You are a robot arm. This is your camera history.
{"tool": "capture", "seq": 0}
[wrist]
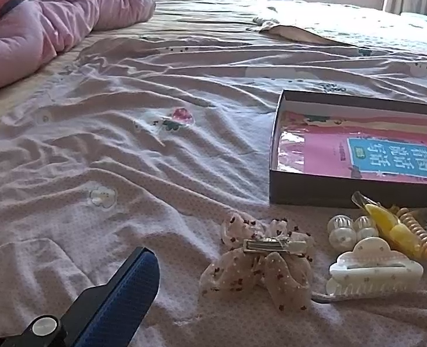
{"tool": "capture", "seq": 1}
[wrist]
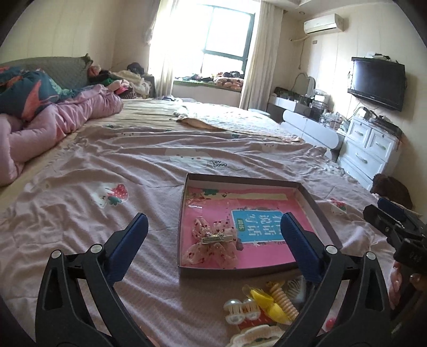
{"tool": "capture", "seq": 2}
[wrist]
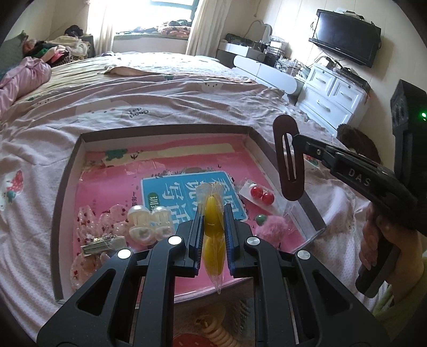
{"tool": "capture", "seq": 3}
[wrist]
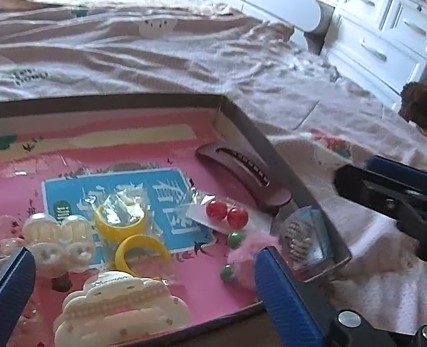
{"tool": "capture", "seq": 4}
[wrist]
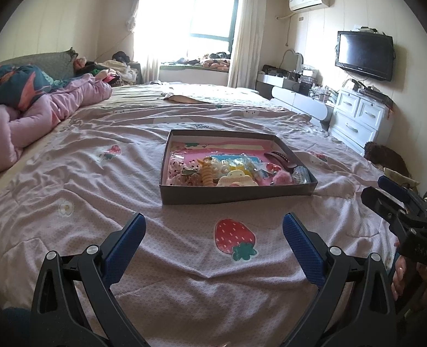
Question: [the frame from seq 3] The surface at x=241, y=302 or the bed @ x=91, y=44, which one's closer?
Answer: surface at x=241, y=302

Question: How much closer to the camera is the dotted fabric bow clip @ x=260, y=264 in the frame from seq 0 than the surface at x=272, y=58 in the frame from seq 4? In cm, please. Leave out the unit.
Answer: 218

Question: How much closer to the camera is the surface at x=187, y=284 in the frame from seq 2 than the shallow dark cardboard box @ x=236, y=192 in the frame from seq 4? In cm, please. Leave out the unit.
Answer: 14

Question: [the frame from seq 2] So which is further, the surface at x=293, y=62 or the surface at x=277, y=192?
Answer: surface at x=293, y=62

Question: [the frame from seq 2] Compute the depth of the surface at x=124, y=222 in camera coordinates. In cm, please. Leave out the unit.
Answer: 13

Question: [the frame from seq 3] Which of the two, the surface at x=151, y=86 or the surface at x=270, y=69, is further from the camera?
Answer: surface at x=270, y=69

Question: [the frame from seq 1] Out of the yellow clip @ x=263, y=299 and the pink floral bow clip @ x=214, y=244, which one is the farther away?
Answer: pink floral bow clip

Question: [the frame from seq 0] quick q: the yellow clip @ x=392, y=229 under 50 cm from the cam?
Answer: yes

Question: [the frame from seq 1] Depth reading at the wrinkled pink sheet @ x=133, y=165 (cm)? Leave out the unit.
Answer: 42

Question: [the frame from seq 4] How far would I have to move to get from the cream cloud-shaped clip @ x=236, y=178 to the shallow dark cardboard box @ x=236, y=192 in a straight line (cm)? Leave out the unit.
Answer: 3

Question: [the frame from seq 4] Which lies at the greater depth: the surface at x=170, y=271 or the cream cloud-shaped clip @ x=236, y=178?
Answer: cream cloud-shaped clip @ x=236, y=178

